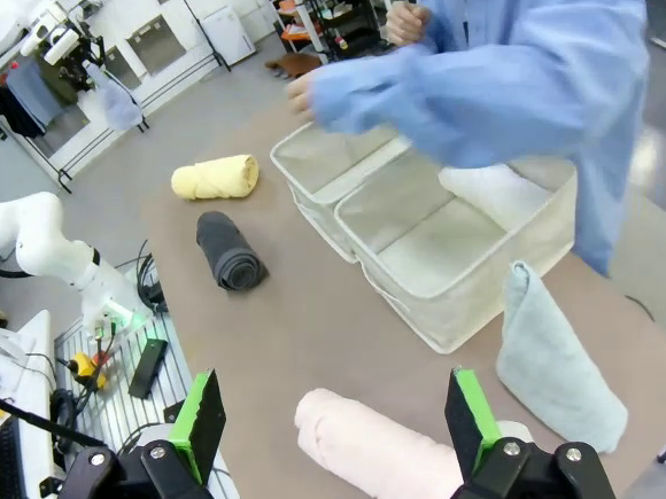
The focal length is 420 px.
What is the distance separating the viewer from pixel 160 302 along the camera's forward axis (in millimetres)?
1013

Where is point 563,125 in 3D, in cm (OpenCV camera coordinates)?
(23.8, -13.1, 37.5)

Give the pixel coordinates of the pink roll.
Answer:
(377,458)

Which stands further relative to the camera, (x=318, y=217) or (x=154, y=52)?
(x=154, y=52)

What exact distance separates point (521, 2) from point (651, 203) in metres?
1.52

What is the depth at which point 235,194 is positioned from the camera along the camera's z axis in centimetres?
88.9

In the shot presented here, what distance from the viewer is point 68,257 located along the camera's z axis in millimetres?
838

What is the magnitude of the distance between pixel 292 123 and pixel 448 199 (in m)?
0.52

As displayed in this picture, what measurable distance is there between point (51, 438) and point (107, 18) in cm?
391.7

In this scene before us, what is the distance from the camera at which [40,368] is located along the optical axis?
0.95 meters

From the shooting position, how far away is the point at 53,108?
325.7 centimetres

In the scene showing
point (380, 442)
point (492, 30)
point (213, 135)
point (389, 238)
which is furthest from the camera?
point (213, 135)

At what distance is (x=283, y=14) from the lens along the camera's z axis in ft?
10.38

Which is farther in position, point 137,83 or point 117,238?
point 137,83

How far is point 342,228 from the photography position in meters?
0.56

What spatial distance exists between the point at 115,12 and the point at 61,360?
3709 millimetres

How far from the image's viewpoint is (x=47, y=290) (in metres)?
2.69

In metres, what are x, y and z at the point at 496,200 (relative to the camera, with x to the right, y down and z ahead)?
(0.233, -0.072, 0.563)
